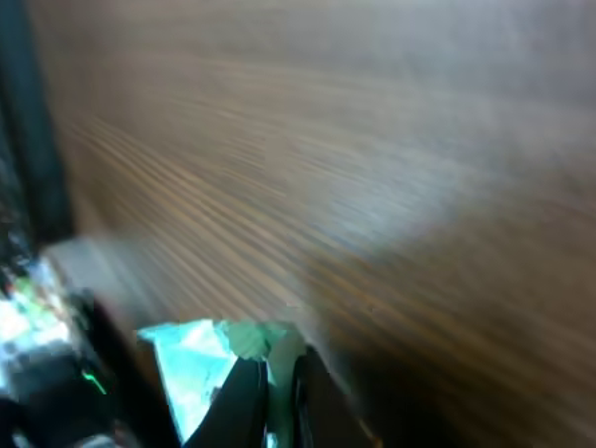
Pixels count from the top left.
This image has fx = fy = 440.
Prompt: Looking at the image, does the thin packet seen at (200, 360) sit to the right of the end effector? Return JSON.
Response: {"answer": false}

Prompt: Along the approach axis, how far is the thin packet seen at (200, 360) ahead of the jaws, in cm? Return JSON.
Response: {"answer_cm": 1.1}

